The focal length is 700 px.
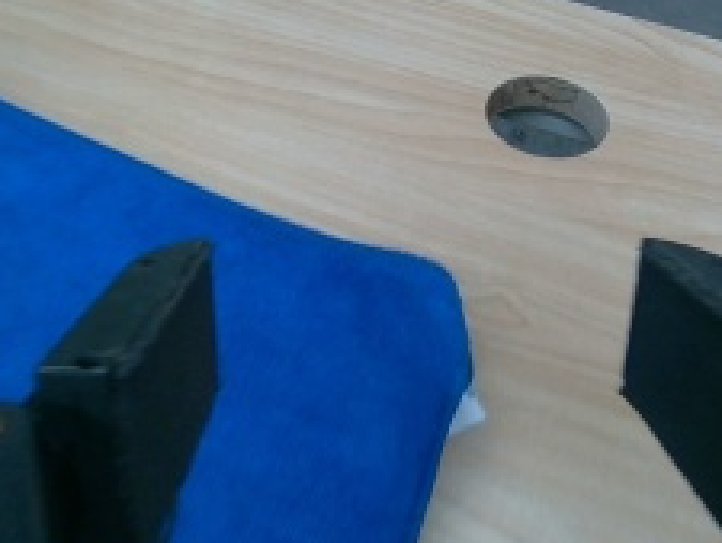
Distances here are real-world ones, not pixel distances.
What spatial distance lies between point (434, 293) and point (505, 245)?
35 mm

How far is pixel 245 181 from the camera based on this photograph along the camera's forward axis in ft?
0.852

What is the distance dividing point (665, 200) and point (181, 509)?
195 mm

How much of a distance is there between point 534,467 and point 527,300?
0.184ft

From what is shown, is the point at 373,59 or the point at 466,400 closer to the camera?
the point at 466,400

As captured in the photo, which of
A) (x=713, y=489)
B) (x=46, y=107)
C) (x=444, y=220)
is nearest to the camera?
(x=713, y=489)

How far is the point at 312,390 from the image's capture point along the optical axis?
0.209 metres

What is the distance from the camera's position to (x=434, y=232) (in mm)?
246

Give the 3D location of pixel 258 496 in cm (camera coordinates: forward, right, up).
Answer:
(19.1, -2.8, -6.0)

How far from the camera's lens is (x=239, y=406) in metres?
0.206

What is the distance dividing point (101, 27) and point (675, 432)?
30.8cm

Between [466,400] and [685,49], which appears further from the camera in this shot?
[685,49]

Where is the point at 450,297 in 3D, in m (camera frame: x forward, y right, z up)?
(0.225, 0.029, -0.008)

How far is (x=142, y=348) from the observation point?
73 mm

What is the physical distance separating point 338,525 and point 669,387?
118mm

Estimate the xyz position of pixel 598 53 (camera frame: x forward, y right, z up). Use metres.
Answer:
(0.306, 0.106, 0.097)

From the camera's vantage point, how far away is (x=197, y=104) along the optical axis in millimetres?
285

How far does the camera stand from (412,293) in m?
0.227

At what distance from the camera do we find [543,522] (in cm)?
18.8

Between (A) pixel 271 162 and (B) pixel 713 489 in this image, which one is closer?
(B) pixel 713 489

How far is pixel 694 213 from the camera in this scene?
251 mm

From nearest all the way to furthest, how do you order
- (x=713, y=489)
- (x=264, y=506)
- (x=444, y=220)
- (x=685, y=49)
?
1. (x=713, y=489)
2. (x=264, y=506)
3. (x=444, y=220)
4. (x=685, y=49)

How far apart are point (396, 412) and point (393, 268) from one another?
0.167 feet
